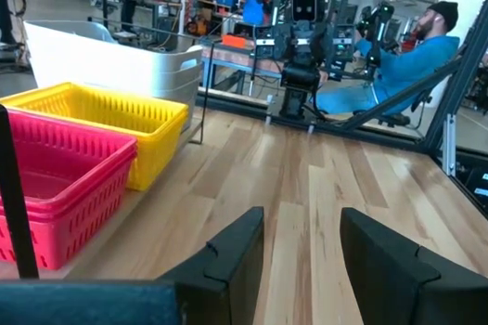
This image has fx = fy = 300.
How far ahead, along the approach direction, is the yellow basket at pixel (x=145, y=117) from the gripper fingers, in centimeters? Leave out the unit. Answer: 27.9
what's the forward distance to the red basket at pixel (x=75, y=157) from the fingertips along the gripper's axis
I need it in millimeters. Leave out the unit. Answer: 167
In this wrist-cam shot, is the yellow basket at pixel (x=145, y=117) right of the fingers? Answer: Nope.
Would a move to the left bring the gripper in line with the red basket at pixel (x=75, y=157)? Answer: Yep.
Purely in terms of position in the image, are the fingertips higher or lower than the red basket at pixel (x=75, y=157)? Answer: Lower.
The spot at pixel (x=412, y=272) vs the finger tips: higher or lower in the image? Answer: Lower.
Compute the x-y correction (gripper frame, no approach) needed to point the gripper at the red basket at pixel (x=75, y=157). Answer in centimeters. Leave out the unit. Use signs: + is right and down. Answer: -20.1, 2.8
